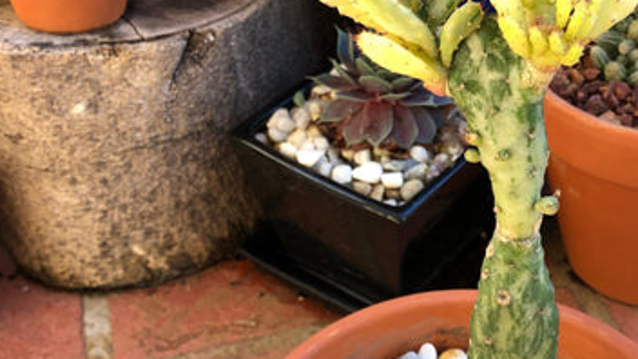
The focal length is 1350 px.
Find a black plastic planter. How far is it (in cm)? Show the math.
Pixel: (361, 229)
Endpoints: (261, 209), (483, 252)
Size in the image = sqrt((483 - 261)**2 + (252 - 209)**2) = 226 px
Actual size ~ 13.9 cm
Depth = focal length * actual size / size in the image = 1350 * 13.9 / 226 = 83.0 cm
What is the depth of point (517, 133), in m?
0.52
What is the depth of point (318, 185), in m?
0.81
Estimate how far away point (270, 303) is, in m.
0.86
